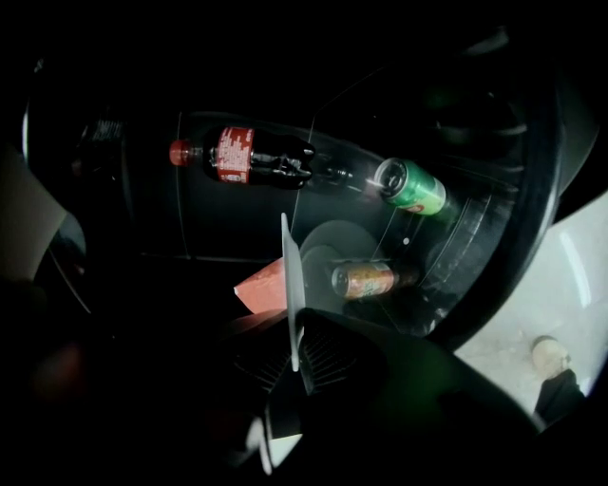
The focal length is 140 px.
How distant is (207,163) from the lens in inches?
4.63

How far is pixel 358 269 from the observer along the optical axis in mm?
248

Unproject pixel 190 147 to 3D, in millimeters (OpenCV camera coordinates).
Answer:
(-119, -98, 110)

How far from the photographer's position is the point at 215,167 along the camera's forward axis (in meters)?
0.119

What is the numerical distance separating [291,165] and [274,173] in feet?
0.063

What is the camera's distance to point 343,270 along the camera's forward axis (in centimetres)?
24.8

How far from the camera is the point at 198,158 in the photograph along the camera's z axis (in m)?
0.117

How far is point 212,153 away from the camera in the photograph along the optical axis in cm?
11.2

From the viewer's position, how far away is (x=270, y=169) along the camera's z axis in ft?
0.437

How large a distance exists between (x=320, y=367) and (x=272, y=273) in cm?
8.8

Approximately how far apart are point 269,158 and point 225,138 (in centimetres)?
4.7

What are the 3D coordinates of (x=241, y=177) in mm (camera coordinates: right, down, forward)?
(-63, -65, 131)

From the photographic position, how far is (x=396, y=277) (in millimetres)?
271

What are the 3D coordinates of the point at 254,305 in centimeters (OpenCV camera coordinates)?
(-5.3, 6.8, 14.0)

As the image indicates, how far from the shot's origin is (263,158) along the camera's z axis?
12.5 cm
